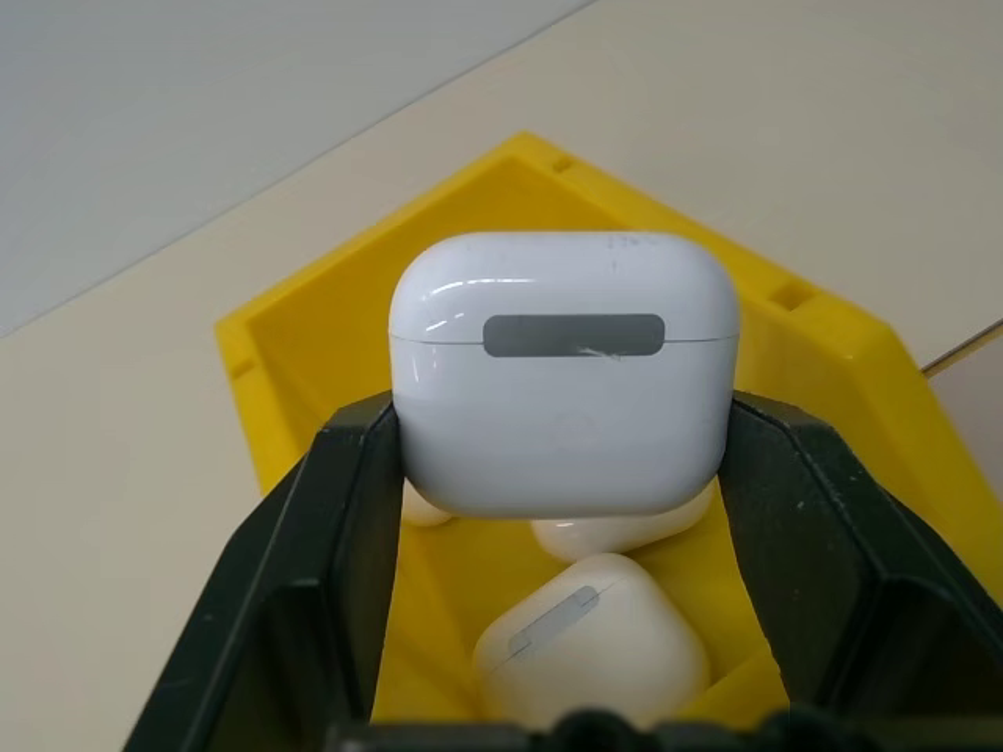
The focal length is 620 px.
Check whether the white case at (561,361) measures more than 120 millimetres from side to side.
Answer:
no
From the camera, how far is the white case at (561,361)? Use a full sentence.
Answer:
The distance from the camera to the white case at (561,361) comes out to 83 millimetres.
